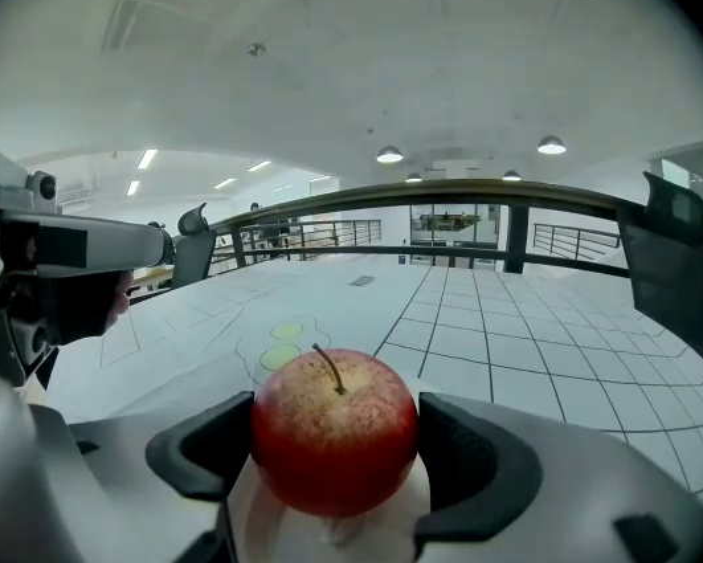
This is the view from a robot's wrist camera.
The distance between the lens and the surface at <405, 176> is 575.5 centimeters.
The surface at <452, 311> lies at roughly 29.5 centimeters from the camera.
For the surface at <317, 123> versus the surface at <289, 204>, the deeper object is the surface at <317, 123>.
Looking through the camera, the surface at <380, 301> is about 35.1 centimeters away.
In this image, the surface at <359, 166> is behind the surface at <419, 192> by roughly 444.9 centimeters.
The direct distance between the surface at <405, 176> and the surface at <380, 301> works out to 651.9 centimeters.
